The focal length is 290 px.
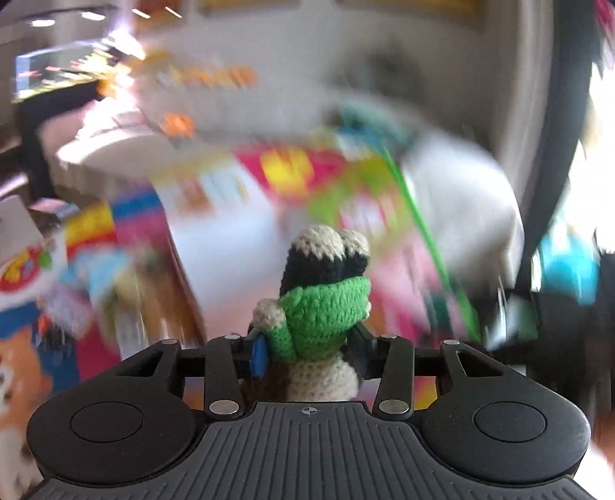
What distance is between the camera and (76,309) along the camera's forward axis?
9.79 inches

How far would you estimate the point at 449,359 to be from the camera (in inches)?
3.06

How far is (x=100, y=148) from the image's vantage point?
117.6cm

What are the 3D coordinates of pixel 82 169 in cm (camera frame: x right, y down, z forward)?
(-114.8, -42.8, 107.7)

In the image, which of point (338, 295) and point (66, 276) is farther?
point (66, 276)

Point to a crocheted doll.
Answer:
(323,296)

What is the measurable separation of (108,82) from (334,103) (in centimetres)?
186.7

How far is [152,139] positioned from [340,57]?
104.3 cm

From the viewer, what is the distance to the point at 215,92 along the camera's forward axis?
50.42 inches

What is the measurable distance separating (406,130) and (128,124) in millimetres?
1666

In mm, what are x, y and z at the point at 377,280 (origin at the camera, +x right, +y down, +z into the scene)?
(96, 38, 394)

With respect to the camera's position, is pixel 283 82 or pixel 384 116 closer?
pixel 384 116

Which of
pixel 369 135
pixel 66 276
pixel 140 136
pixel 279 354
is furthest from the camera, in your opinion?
pixel 140 136

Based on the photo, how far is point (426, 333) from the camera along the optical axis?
0.316m

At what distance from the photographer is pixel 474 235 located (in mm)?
477

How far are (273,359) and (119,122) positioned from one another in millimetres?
2008

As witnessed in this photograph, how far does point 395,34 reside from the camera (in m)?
0.983

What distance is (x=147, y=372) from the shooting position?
7.4 cm
